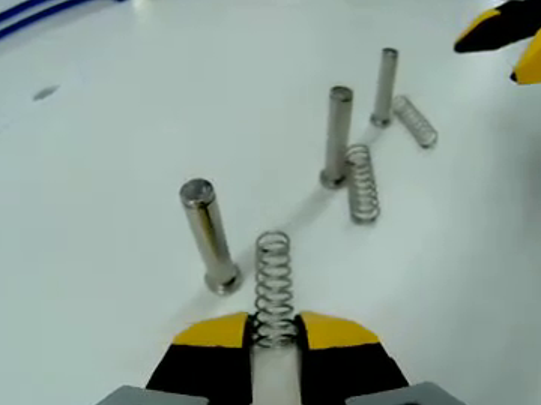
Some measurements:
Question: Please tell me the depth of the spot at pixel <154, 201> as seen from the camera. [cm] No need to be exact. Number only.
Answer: 18

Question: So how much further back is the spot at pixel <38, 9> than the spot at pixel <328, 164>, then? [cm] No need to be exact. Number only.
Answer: 110

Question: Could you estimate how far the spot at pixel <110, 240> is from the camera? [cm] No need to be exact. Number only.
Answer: 16

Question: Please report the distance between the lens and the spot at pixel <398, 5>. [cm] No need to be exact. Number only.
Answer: 55

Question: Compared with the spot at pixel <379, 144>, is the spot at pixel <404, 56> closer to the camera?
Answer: no

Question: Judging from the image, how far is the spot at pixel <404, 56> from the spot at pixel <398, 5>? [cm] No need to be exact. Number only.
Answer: 36

